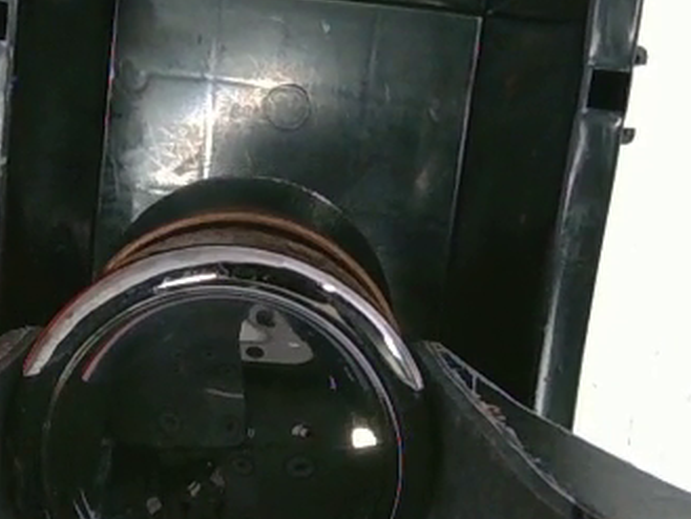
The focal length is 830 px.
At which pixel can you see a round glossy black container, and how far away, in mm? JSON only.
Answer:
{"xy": [217, 473], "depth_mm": 121}

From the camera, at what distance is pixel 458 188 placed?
227mm

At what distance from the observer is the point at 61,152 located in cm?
18.0

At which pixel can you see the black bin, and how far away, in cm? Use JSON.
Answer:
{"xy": [545, 171], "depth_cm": 16.3}

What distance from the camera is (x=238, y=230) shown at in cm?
12.4

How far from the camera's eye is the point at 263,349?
119 millimetres

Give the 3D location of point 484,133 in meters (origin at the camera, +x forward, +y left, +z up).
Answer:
(0.209, -0.034, 0.031)

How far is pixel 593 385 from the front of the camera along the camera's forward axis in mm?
242

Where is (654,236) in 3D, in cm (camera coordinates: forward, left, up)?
(23.8, -8.5, 0.6)

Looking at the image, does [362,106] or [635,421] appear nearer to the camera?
[362,106]

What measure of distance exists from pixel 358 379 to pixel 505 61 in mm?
107

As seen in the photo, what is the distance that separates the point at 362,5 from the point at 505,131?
0.184 feet

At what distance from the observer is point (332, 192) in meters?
0.227

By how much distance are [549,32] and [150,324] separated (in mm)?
101

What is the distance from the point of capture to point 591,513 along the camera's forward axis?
75 millimetres

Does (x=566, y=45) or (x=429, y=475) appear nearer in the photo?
(x=429, y=475)

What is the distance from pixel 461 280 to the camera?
21.6cm

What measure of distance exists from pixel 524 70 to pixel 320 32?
61 millimetres

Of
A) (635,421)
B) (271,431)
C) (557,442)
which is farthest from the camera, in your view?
(635,421)
